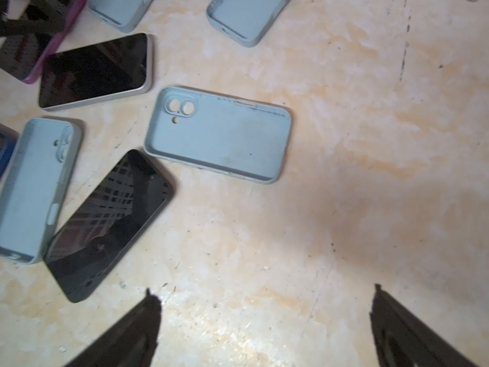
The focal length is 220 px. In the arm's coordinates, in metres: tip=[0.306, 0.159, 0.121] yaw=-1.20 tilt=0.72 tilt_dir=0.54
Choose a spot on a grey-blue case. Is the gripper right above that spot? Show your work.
Grey-blue case: pixel (21, 229)
Spot straight below the gripper: (280, 276)
Offset right in the picture ≈ -0.287 m
Offset up in the picture ≈ 0.043 m
Picture right, in the arm's axes = (cos(yaw), sin(yaw)) = (cos(-1.20), sin(-1.20)) = (0.362, -0.932)
Picture up, in the arm's axes = (-sin(yaw), cos(yaw)) = (0.932, 0.362)
Move = offset right * picture right + offset up * picture up = -0.287 * (0.362, -0.932) + 0.043 * (0.932, 0.362) = (-0.064, 0.283) m
Goal = tip + move = (0.306, 0.159) + (-0.064, 0.283) = (0.242, 0.442) m
Length of the move = sqrt((-0.064)^2 + 0.283^2) = 0.290 m
Lined up (within 0.02 m)? 0.290 >= 0.02, so no
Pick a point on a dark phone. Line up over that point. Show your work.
Dark phone: pixel (134, 192)
Spot straight below the gripper: (280, 276)
Offset right in the picture ≈ -0.147 m
Offset up in the picture ≈ 0.077 m
Picture right, in the arm's axes = (cos(yaw), sin(yaw)) = (cos(-1.20), sin(-1.20)) = (0.362, -0.932)
Picture up, in the arm's axes = (-sin(yaw), cos(yaw)) = (0.932, 0.362)
Move = offset right * picture right + offset up * picture up = -0.147 * (0.362, -0.932) + 0.077 * (0.932, 0.362) = (0.019, 0.165) m
Goal = tip + move = (0.306, 0.159) + (0.019, 0.165) = (0.325, 0.324) m
Length of the move = sqrt(0.019^2 + 0.165^2) = 0.166 m
Already lined up (within 0.02 m)? 0.166 >= 0.02, so no
